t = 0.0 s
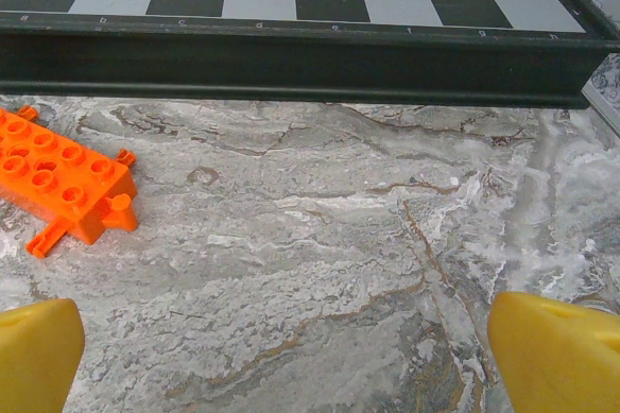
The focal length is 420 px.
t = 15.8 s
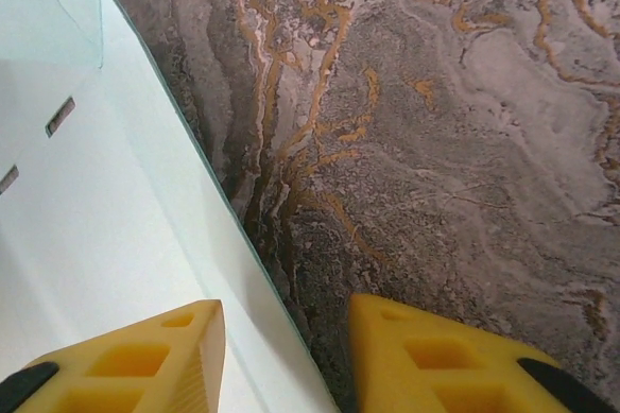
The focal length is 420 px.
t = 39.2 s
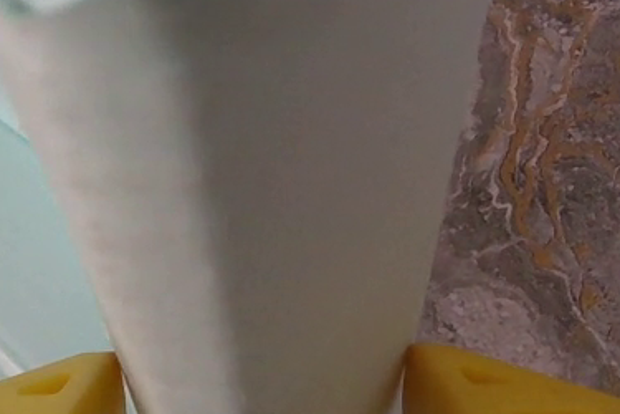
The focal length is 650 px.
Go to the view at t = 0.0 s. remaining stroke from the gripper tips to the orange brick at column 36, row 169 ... 88 mm.
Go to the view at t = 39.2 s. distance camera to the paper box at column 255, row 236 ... 60 mm.
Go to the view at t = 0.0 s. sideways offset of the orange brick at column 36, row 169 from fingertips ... Left by 105 mm.
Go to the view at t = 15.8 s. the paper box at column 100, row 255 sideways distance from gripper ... Left by 63 mm.
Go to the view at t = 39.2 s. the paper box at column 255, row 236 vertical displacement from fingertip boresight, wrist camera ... Up by 38 mm.
